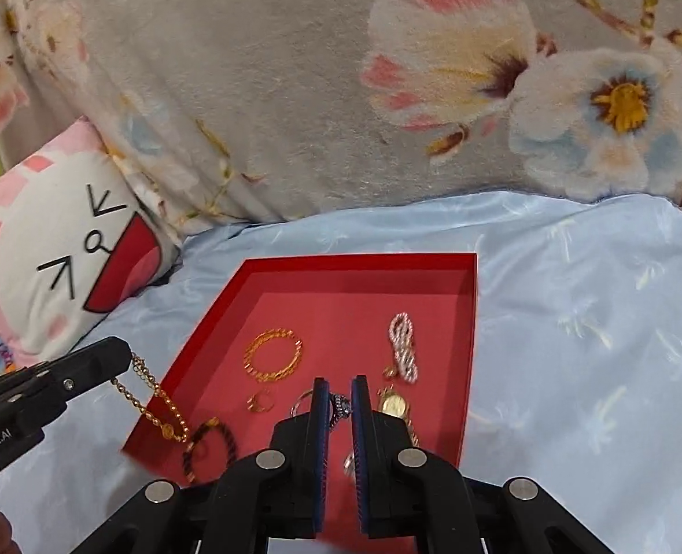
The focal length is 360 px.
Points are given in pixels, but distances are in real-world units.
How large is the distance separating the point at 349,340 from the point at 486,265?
0.480 feet

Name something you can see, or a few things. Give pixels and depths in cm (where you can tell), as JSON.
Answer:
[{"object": "blue sheet", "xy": [629, 376], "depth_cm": 19.7}, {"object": "pearl bracelet", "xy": [404, 347]}, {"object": "small ring", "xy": [260, 403]}, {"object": "gold bangle", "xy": [273, 355]}, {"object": "silver ring", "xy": [339, 407]}, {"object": "gold chain", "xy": [157, 405]}]

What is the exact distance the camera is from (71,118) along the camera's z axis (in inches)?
20.06

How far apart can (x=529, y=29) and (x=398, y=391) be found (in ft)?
1.086

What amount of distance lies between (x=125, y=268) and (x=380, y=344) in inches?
17.54

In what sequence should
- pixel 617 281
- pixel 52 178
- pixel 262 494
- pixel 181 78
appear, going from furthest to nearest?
pixel 52 178, pixel 181 78, pixel 617 281, pixel 262 494

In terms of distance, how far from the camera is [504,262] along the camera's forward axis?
0.310 meters

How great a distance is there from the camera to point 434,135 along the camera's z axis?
0.352 metres

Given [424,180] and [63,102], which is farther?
[63,102]

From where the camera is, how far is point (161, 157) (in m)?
0.483

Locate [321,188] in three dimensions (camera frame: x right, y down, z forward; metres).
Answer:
(-0.025, -0.115, 0.456)

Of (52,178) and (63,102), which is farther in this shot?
(63,102)

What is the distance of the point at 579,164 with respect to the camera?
0.308m

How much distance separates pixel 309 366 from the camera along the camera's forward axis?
30.8cm

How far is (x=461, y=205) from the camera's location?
1.261 ft

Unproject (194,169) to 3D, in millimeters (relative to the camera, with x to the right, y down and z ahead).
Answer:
(-215, -162, 483)

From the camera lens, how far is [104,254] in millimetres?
478

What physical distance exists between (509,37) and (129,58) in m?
0.443
